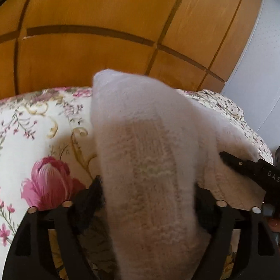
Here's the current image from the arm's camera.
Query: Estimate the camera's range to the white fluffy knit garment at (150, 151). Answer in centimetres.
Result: 8.1 centimetres
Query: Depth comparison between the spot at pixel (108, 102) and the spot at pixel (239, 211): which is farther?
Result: the spot at pixel (108, 102)
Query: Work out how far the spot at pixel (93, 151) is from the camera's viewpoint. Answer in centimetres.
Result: 14.4 centimetres
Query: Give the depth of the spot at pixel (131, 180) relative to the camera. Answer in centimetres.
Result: 8.0 centimetres
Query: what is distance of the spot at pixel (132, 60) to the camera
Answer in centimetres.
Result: 34.2 centimetres
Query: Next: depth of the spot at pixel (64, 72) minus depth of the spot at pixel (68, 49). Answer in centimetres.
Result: 3.7 centimetres
